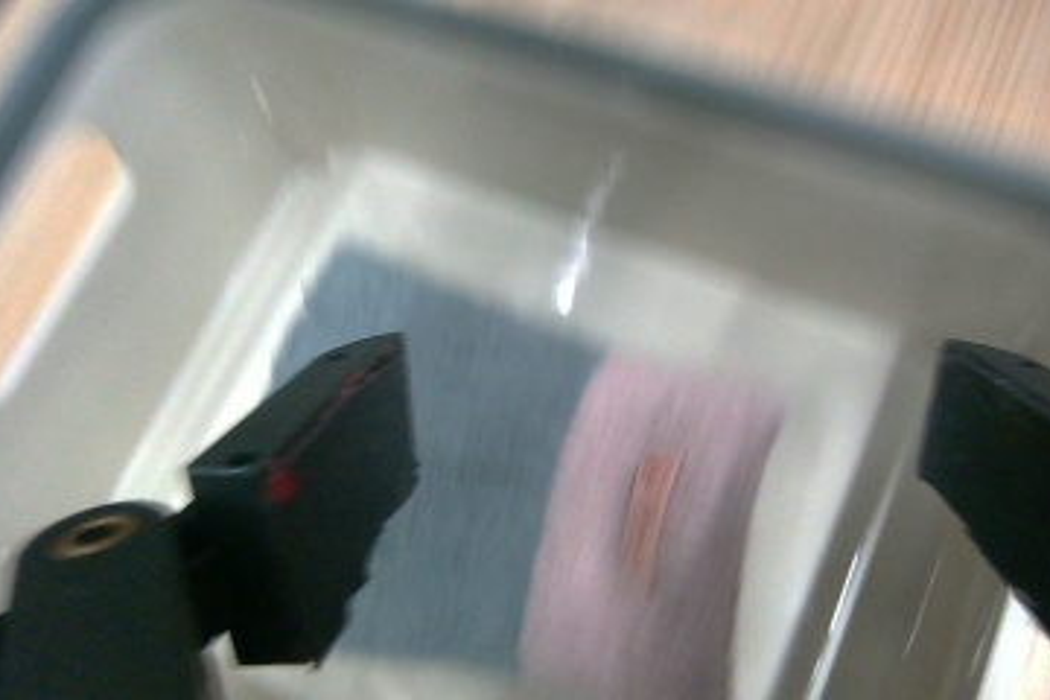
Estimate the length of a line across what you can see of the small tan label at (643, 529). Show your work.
True size ≈ 3.7 cm
Opposite edges: (632, 582), (661, 454)
Apparent size = sqrt((661 - 632)^2 + (582 - 454)^2) = 131 px
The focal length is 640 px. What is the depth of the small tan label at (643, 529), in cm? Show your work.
Distance from the camera = focal length * true size / apparent size = 640 * 3.7 / 131 = 18.1 cm
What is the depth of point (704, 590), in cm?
17.8
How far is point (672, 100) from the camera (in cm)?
13.7
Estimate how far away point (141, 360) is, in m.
0.210
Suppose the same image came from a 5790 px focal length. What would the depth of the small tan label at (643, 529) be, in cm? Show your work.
Distance from the camera = focal length * true size / apparent size = 5790 * 3.7 / 131 = 163.5 cm
